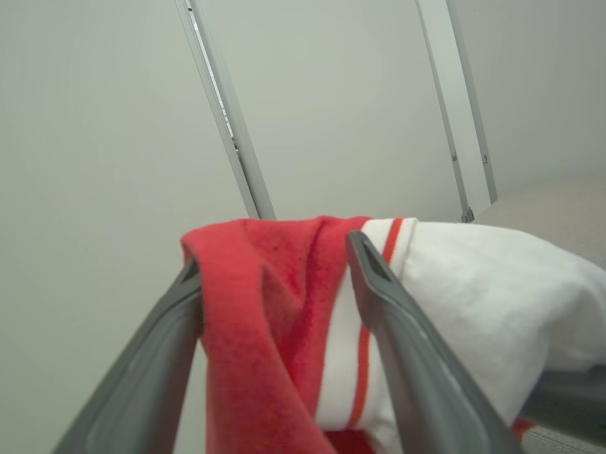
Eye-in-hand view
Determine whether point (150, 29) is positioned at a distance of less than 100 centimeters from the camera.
Yes.
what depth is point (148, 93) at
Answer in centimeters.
61.4 centimeters, roughly.
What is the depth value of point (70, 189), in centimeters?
Estimated at 53.3 centimeters.
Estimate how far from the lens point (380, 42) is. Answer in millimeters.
It's roughly 991 millimeters from the lens.
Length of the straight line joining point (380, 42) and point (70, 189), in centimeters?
It's about 97.5 centimeters.
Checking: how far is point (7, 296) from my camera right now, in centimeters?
I'd say 47.8 centimeters.
